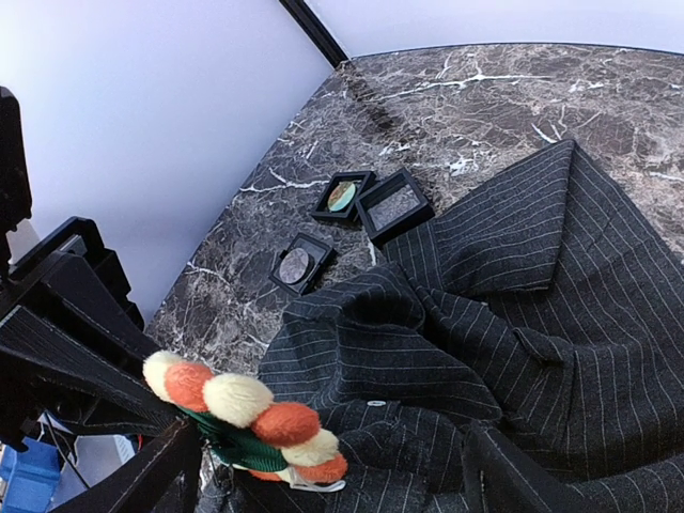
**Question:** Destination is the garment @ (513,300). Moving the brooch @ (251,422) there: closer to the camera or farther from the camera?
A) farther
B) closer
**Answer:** A

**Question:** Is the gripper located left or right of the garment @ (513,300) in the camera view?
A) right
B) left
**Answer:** B

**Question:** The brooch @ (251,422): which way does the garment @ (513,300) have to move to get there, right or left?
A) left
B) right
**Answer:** A

